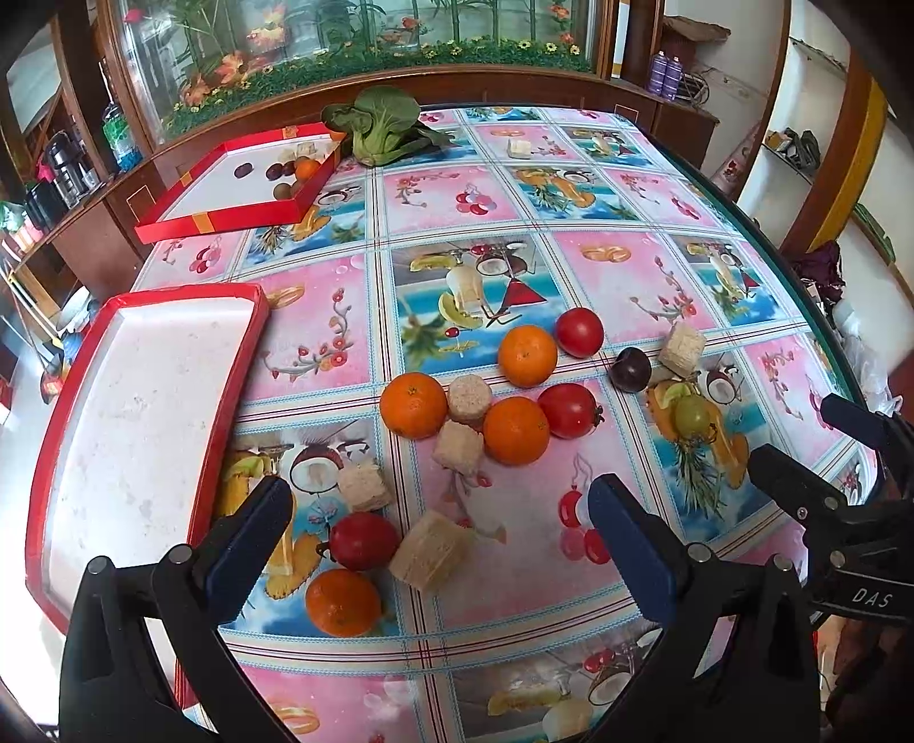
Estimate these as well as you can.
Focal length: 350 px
**Toward the leafy green vegetable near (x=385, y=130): must the red-rimmed white tray near (x=169, y=395) shift left or right in the frame?**
right

**To reach where the leafy green vegetable sits, must the orange near (x=515, y=427) move closer to the camera or farther from the camera?**
farther

**To get the red tomato near (x=569, y=406) onto the leafy green vegetable, is the required image direction down or up?**
up

**Toward which side of the frame must the orange near (x=515, y=427) be moved to get to the red-rimmed white tray near (x=169, y=395)? Say left or right.**
left

**Could you check if the red-rimmed white tray near (x=169, y=395) is to the left or right of the red tomato near (x=569, y=406) in this image?**
left

